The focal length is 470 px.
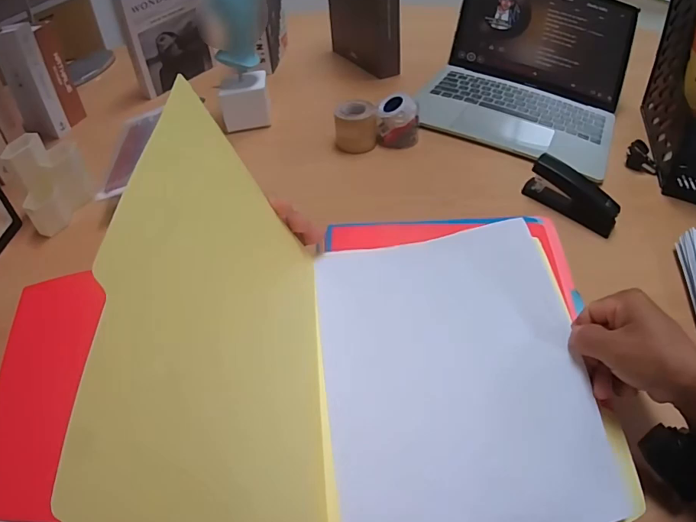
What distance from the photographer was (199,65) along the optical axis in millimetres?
834

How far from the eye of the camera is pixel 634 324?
0.968 feet

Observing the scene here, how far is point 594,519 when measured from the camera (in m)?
0.26

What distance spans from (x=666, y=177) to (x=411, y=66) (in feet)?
1.53

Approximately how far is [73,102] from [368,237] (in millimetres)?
690

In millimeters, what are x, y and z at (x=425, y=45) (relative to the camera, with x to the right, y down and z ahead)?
(133, -389, 770)

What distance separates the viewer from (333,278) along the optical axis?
43.5 cm

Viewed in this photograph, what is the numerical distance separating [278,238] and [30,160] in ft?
1.33

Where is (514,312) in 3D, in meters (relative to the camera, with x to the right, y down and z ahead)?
(0.144, 0.043, 0.387)

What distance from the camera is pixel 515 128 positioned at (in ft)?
4.75

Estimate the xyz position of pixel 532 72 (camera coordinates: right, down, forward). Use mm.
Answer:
(310, -332, 718)

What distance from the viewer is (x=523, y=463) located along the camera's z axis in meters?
0.30

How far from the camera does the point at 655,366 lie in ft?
0.90

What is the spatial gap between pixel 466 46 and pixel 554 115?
213 mm

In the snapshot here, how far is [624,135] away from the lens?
639mm

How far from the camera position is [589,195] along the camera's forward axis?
1.587ft
